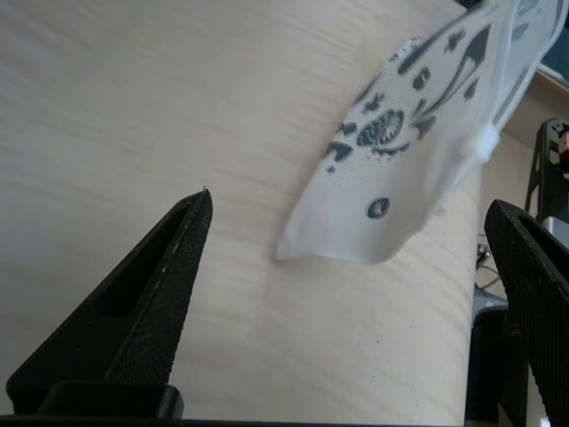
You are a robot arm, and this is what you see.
depth of the spot at (298, 186)
Tell me briefly. -> 0.213 meters.
Which one is deeper in the image, the spot at (42, 195) or the spot at (112, 35)? Answer in a sentence. -> The spot at (112, 35) is the more distant one.
i need the depth for the spot at (49, 237)
Answer in a sentence. -> I'd estimate 0.164 meters.
The spot at (257, 220) is how far from the camera? Tell me briefly. -> Maybe 0.195 meters.
the depth at the spot at (202, 115)? Tell me briefly. -> Depth: 0.217 meters.
Say whether the spot at (37, 63) is located less than 0.13 meters from the camera that shot this. Write 1 for yes and 0 for no. -> 0
